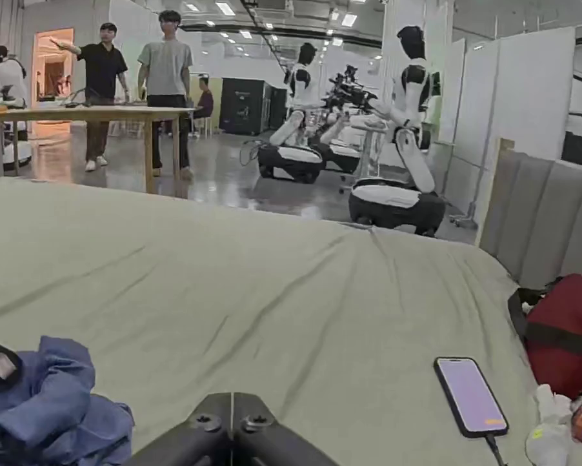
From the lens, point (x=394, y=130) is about 2.55 metres away.
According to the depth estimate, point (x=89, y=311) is 0.53 metres from the camera.
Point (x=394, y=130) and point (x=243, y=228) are 1.89 metres apart.
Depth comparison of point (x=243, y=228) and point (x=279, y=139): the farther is point (x=279, y=139).
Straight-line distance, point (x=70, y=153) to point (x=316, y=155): 3.54 metres.
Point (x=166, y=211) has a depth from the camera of 1.10 metres.
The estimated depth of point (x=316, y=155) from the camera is 4.00 metres.
